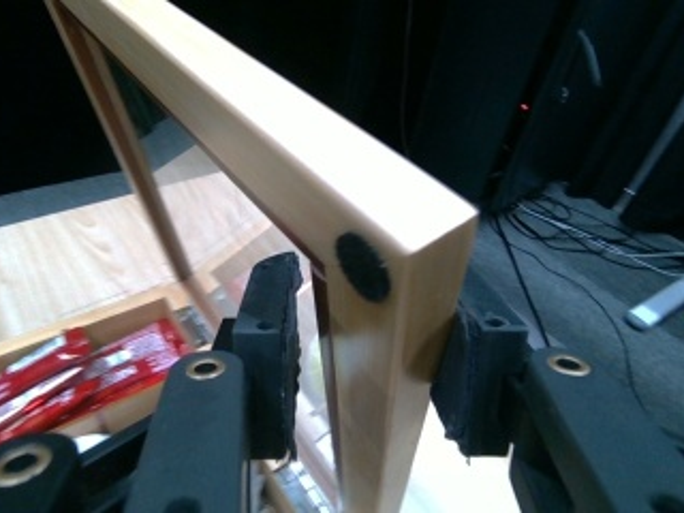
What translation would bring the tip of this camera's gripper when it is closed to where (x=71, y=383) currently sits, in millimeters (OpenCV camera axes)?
(-167, 71, 160)

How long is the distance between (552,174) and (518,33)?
2.541ft

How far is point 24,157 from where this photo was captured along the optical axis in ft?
4.17

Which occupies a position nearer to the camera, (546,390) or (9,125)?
(546,390)

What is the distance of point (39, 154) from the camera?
1.29 metres

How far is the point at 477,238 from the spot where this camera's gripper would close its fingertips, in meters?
1.67

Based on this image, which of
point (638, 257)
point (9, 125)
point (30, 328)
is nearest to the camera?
point (30, 328)

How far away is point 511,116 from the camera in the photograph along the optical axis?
1.44 meters

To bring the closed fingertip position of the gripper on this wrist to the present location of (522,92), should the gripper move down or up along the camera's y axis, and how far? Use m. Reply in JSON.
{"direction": "up", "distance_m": 0.492}

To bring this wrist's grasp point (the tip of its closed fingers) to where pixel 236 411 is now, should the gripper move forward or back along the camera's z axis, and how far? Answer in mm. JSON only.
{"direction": "back", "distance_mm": 54}

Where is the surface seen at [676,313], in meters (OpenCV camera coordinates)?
(1.088, 0.185, 1.563)

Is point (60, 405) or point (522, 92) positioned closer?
point (60, 405)

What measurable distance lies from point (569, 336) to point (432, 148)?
2.447ft

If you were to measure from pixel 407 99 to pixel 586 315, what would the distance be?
90.1cm

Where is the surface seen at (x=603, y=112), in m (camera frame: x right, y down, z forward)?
(1.002, -0.554, 1.827)

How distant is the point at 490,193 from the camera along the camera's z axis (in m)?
1.66

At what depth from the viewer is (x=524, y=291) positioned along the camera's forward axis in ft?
5.01

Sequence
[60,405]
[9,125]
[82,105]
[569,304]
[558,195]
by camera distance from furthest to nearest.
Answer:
[558,195], [569,304], [82,105], [9,125], [60,405]

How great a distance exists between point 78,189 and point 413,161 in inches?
44.98

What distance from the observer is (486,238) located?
5.618ft

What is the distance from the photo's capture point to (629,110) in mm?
1796

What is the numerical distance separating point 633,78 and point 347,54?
3.530ft

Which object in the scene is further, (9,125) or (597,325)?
(597,325)

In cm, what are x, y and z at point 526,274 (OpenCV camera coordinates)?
(61.7, 6.1, 158.9)

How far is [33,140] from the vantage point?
1258 millimetres

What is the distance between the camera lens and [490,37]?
1348mm

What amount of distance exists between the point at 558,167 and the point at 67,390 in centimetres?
200.7
